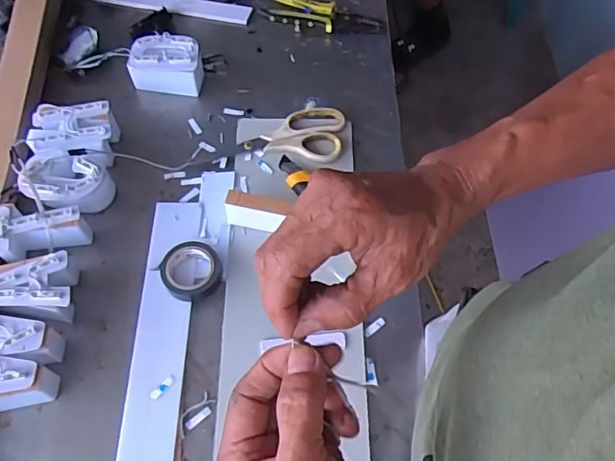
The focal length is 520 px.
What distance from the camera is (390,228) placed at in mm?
267

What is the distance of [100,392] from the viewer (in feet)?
1.622

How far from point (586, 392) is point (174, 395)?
35.9 cm

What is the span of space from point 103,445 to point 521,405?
371 mm

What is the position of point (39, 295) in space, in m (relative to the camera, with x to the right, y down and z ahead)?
(-0.250, 0.061, 0.488)

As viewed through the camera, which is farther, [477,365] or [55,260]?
[55,260]

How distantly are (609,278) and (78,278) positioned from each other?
18.81 inches

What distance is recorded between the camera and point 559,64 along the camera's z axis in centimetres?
181.0

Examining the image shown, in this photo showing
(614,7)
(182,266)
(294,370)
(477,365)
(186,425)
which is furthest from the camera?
(614,7)

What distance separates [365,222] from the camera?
0.846 feet

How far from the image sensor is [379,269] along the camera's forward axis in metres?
0.277

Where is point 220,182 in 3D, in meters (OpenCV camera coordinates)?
(-0.100, -0.055, 0.601)

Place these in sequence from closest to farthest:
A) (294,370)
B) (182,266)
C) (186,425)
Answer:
(294,370) < (186,425) < (182,266)

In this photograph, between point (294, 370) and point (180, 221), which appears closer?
point (294, 370)

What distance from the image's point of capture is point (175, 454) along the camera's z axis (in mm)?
467

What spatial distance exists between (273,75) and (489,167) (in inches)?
17.29

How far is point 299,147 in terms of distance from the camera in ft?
2.021

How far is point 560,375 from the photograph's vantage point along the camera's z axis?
0.841ft

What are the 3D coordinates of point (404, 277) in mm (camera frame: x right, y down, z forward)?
(52, 25, 280)

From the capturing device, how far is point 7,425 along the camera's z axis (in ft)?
1.568

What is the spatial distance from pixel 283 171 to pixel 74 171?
228 millimetres

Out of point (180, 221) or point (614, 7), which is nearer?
point (180, 221)

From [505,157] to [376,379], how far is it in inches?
10.73
